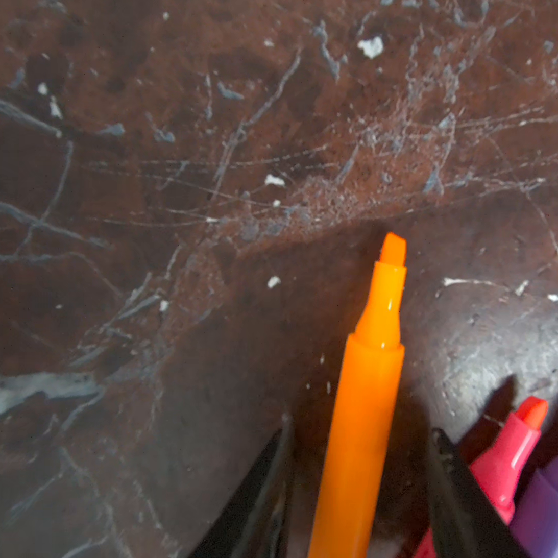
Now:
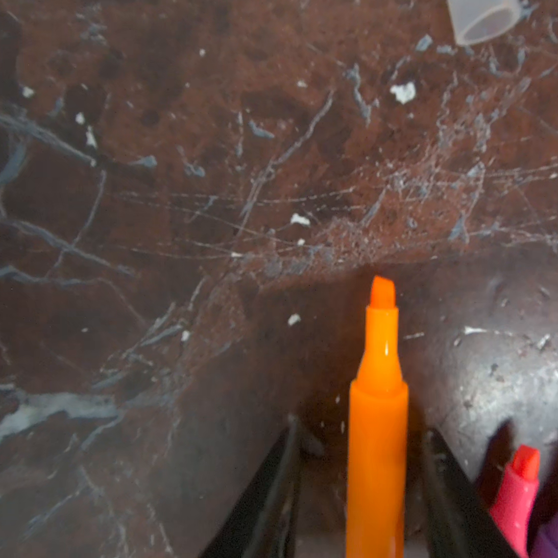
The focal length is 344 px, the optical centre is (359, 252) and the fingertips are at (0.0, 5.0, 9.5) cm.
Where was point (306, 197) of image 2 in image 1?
[279, 157]
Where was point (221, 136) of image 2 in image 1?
[189, 99]
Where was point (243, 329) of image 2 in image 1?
[223, 295]
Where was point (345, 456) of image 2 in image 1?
[334, 416]
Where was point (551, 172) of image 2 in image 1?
[520, 119]
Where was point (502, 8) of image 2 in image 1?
out of view
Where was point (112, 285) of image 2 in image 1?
[85, 258]
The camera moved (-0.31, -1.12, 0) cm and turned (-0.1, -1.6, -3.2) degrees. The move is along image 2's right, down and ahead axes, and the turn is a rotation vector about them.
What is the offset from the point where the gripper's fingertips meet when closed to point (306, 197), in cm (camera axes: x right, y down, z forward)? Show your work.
Same point in image 1: (279, 157)
Lens distortion: small
Without the rotation = (279, 157) rotated by (0.1, 1.6, 3.2) degrees = (294, 153)
Shift in y = 153 - 197 = -44 px
Pixels from centre = 153 - 252 = -99 px
Depth = (focal length * move down - pixels from centre * move ahead) / shift = (344 * (-1.12) - (-99) * 0) / (-44) = (-385.28 - 0) / (-44) = -385.28 / (-44) = 8.8 cm
Right of the camera = (x - centre x) * depth / focal length = (306 - 359) * 8.8 / 344 = -1.4 cm
Down from the camera = (y - centre y) * depth / focal length = (197 - 252) * 8.8 / 344 = -1.4 cm
From the fingertips = (right, down, depth) - fingertips = (-1.4, -1.4, 8.8) - (0.0, 5.0, 9.5) = (-1.4, -6.4, -0.7) cm
Between the fingers? no
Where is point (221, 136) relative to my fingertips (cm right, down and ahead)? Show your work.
Same point in image 1: (189, 99)
Lens distortion: small
Without the rotation = (189, 99) rotated by (0.1, 1.6, 3.2) degrees = (209, 91)
Shift in y = 91 - 136 = -45 px
Pixels from centre = 91 - 252 = -161 px
Depth = (focal length * move down - pixels from centre * move ahead) / shift = (344 * (-1.12) - (-161) * 0) / (-45) = (-385.28 - 0) / (-45) = -385.28 / (-45) = 8.6 cm
Right of the camera: about -3.5 cm
Down from the camera: about -2.7 cm
From the fingertips = (right, down, depth) - fingertips = (-3.5, -2.7, 8.6) - (0.0, 5.0, 9.5) = (-3.5, -7.7, -0.9) cm
Between the fingers? no
